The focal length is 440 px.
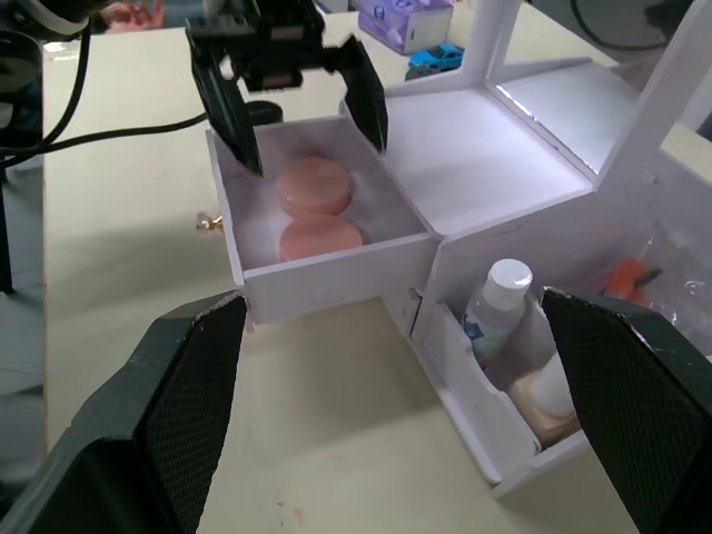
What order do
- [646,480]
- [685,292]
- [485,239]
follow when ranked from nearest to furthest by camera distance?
[646,480] → [485,239] → [685,292]

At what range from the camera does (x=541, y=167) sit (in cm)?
29.4

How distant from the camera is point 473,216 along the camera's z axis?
258 millimetres

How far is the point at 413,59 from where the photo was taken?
631mm

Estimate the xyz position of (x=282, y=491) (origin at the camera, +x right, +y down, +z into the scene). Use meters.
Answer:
(-0.045, 0.139, 0.264)

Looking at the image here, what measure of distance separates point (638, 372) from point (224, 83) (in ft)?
0.751

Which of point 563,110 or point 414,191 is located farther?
point 563,110

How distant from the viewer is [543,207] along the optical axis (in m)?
0.258

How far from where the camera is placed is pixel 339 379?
0.314 m

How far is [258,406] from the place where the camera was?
297 mm

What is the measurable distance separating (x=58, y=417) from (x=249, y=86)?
0.812 feet

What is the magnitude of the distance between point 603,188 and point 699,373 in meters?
0.238

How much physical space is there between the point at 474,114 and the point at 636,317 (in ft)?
0.975

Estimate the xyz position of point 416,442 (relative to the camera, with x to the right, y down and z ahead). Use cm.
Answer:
(4.0, 11.9, 28.9)

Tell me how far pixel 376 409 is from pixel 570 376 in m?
0.225

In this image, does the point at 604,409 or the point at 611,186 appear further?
the point at 611,186

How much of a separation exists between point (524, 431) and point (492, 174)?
0.159m

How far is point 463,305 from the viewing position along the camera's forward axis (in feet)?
0.977

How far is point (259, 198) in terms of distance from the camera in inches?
12.75

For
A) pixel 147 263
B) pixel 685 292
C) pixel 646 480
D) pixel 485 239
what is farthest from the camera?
pixel 147 263

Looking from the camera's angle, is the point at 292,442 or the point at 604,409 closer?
the point at 604,409

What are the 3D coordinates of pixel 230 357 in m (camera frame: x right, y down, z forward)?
(-0.025, 0.019, 0.088)

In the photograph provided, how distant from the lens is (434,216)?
0.842ft
